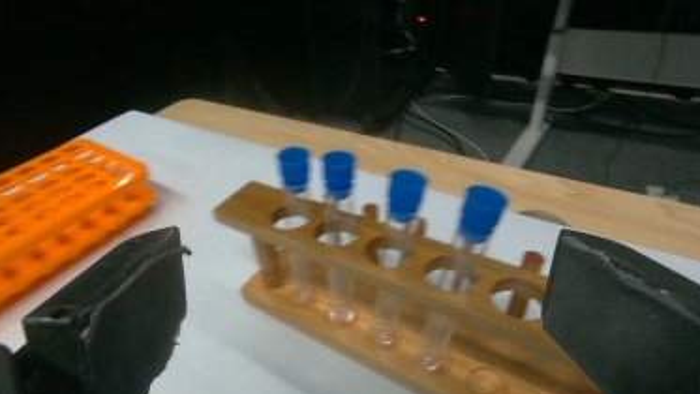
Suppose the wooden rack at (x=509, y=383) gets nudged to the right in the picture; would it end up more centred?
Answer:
no
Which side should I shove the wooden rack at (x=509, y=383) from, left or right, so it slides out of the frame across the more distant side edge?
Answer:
right
